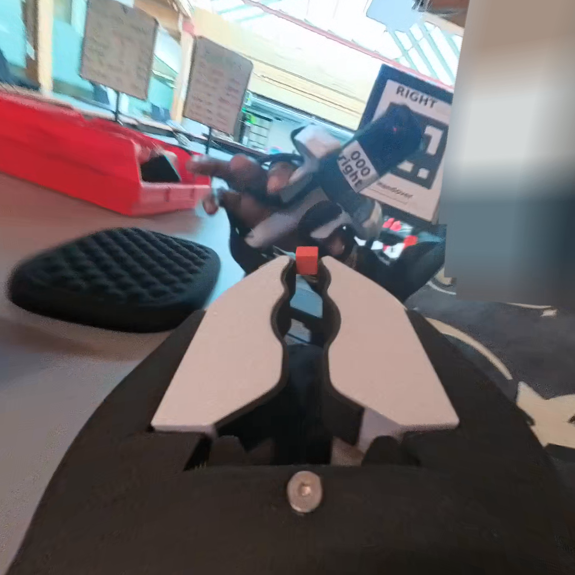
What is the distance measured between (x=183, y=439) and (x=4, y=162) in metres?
0.584

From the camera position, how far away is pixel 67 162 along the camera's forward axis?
1.410 ft

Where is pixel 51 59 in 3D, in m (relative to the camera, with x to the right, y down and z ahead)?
(-2.754, -2.686, 3.748)

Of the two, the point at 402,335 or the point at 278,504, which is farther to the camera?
the point at 402,335

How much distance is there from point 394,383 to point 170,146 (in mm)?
632

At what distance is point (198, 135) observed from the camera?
156.49 inches

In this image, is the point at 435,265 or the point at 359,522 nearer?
the point at 359,522

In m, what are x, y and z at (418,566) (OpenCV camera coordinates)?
(0.018, 0.038, 0.041)

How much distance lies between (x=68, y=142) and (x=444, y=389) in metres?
0.519

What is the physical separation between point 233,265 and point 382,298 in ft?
1.015

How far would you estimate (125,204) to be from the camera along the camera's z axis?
17.14 inches

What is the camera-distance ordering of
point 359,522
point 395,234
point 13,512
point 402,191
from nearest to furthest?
point 359,522
point 13,512
point 402,191
point 395,234

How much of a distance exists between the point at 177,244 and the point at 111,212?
0.575ft

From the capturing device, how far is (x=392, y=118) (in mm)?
250

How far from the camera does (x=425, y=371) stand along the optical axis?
0.238 ft

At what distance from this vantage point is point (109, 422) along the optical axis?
0.220ft

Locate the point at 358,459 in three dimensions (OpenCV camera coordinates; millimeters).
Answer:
(42, 100, 175)

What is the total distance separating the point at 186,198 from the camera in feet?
1.791

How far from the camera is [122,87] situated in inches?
52.73

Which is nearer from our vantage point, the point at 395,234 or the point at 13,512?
the point at 13,512

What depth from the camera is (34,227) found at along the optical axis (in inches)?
12.99

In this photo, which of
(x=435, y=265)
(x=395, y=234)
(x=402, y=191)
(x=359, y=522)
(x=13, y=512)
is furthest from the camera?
(x=395, y=234)

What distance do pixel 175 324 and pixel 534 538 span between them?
22.3 centimetres
